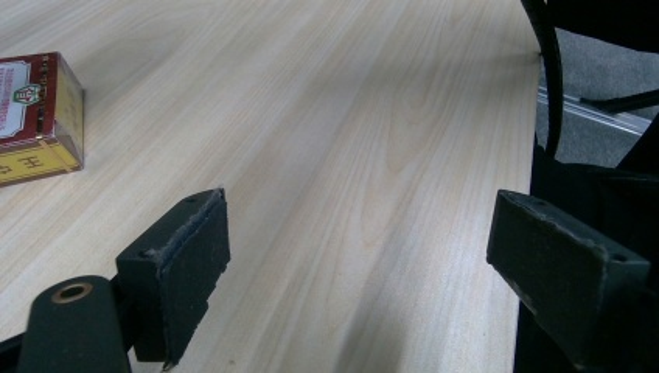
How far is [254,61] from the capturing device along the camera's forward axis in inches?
8.31

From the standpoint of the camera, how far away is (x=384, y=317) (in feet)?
0.443

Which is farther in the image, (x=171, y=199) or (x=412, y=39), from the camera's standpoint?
(x=412, y=39)

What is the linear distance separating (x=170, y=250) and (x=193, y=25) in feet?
0.687

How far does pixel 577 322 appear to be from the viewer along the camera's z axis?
64mm

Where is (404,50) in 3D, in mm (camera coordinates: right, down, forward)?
(51, -93, 230)

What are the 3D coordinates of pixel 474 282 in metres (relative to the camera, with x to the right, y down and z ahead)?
(0.063, 0.041, 0.146)

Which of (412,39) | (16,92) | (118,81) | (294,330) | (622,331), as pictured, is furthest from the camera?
(412,39)

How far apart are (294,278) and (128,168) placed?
98 millimetres

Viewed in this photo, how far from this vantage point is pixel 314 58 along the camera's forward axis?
21.7cm

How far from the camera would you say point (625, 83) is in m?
1.204

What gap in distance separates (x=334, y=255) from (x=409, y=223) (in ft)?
0.129

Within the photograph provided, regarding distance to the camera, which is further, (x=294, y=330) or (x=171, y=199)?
(x=171, y=199)

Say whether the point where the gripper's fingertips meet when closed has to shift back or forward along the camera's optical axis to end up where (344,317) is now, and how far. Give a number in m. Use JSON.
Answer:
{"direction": "forward", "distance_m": 0.021}

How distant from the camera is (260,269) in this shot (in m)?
0.141

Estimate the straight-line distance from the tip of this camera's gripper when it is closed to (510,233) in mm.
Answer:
46

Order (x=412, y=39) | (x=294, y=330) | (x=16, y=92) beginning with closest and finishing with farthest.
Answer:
(x=294, y=330) < (x=16, y=92) < (x=412, y=39)

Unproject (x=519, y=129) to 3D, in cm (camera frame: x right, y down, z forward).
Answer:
(11.2, -3.4, 19.8)

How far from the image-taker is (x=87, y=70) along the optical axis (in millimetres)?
195

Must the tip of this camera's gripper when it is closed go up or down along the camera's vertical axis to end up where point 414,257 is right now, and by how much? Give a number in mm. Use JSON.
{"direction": "down", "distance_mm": 24}

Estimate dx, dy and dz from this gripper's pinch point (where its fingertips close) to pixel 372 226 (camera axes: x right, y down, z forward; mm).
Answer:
(10, 11, 43)

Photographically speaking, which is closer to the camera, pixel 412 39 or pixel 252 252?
pixel 252 252

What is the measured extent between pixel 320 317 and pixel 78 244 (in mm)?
106

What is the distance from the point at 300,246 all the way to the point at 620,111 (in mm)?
1372

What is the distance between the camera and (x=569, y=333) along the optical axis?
2.60 inches

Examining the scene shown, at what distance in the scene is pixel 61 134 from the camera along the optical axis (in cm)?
14.6

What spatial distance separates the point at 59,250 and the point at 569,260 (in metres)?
0.175
